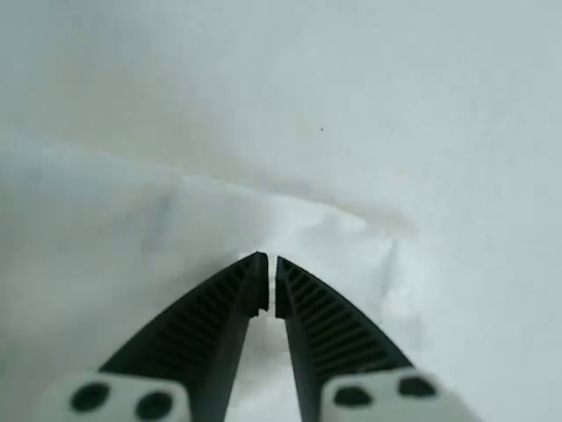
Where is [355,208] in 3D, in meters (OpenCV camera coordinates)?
(0.027, -0.001, 0.163)

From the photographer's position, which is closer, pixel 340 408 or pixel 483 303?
pixel 340 408

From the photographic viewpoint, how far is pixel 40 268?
150mm

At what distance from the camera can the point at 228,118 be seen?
0.154 metres

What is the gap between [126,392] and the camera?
0.238 feet

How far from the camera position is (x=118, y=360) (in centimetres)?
8.4

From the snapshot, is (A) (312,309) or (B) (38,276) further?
(B) (38,276)

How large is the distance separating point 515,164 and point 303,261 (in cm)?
10.0

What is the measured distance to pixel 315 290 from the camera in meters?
0.114

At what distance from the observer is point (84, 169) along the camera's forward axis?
0.149 m

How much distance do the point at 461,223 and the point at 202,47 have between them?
12.7cm

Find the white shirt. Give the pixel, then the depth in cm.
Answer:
(307, 229), 16.2 cm

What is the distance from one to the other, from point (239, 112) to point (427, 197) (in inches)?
3.34

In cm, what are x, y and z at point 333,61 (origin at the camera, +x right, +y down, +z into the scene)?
(1.7, -5.9, 15.7)

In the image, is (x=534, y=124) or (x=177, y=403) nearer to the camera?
(x=177, y=403)

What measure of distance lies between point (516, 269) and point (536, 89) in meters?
0.078

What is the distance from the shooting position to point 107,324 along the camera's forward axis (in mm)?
155

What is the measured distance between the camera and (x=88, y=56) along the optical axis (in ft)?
0.479
